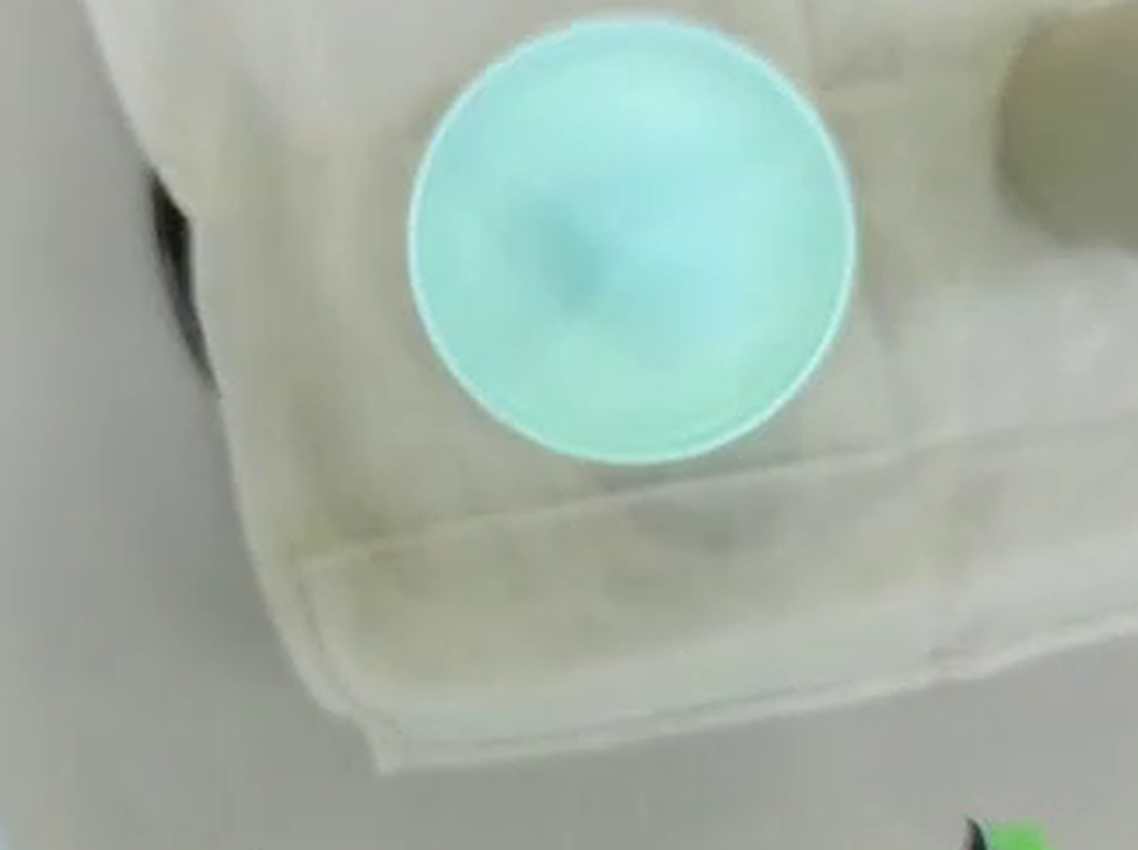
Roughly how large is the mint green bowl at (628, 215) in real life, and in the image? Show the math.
Actual span ≈ 12.3 cm
Edges: (411, 241), (856, 241)
Span in the image = 856 − 411 = 445 px
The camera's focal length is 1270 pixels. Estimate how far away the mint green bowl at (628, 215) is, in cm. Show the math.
Depth = focal length × actual span ÷ span in the image = 1270 × 12.3 ÷ 445 = 35.1 cm
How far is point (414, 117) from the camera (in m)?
0.365
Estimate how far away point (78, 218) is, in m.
0.369
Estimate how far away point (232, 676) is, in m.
0.410
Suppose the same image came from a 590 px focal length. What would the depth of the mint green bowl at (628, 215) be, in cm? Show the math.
Depth = focal length × actual span ÷ span in the image = 590 × 12.3 ÷ 445 = 16.3 cm
